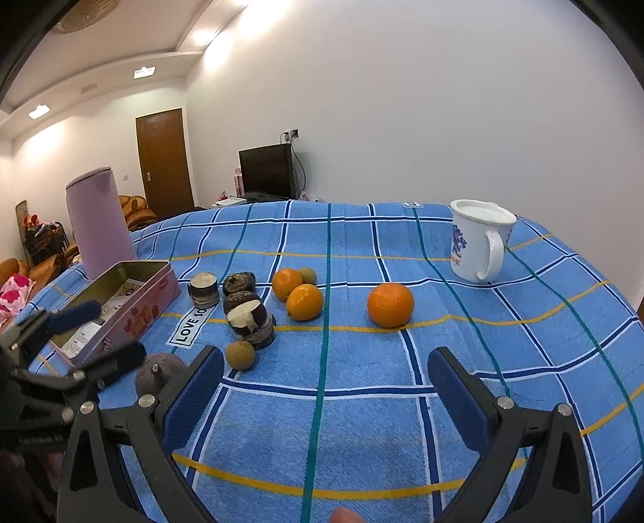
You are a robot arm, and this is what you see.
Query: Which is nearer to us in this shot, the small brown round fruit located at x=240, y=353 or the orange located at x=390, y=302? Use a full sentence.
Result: Of the small brown round fruit located at x=240, y=353 and the orange located at x=390, y=302, the shallower in depth is the small brown round fruit.
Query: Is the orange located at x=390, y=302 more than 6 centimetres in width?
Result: No.
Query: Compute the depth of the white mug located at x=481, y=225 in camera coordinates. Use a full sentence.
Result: The camera sees the white mug located at x=481, y=225 at a depth of 25.4 centimetres.
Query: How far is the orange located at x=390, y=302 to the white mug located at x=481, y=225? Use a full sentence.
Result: The orange located at x=390, y=302 and the white mug located at x=481, y=225 are 15.8 centimetres apart.
